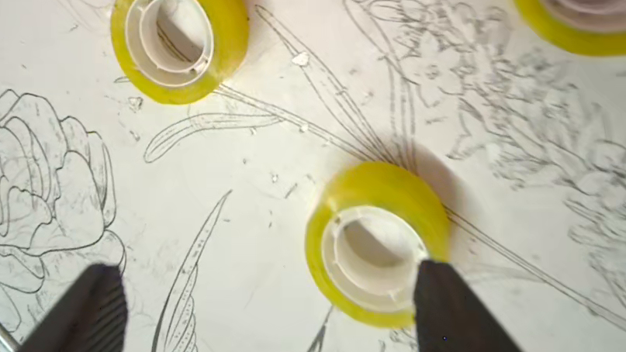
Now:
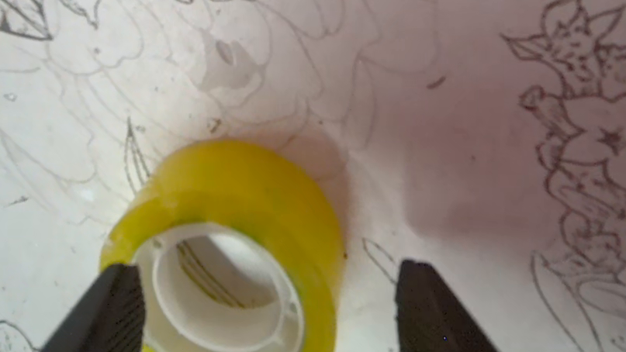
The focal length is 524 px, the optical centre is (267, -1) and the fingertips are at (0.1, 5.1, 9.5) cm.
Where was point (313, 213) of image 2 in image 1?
out of view
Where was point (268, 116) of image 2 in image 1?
out of view
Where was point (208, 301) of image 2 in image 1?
[174, 57]
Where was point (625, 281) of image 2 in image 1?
out of view
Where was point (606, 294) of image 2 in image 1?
[384, 8]
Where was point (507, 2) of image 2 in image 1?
out of view
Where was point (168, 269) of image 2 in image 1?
[149, 30]
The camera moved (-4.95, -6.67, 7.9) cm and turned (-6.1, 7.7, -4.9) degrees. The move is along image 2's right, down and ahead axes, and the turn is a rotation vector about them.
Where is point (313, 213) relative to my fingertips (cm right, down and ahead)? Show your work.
Match in image 1: out of view, so can't triangulate
Depth by eye ~ 10.4 cm
Right of the camera ~ 0.9 cm
Down from the camera ~ 4.0 cm
From the fingertips = (right, down, depth) - fingertips = (0.9, 4.0, 10.4) - (0.1, 5.1, 9.5) = (0.8, -1.1, 0.9) cm
Between the fingers? maybe
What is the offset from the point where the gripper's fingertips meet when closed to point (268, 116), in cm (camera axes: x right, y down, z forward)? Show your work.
Match in image 1: out of view, so can't triangulate
Depth by eye ~ 10.8 cm
Right of the camera = (x - centre x) * depth / focal length = (268 - 267) * 10.8 / 524 = 0.0 cm
Down from the camera = (y - centre y) * depth / focal length = (116 - (-1)) * 10.8 / 524 = 2.4 cm
From the fingertips = (right, down, depth) - fingertips = (0.0, 2.4, 10.8) - (0.1, 5.1, 9.5) = (-0.1, -2.7, 1.3) cm
Between the fingers? no
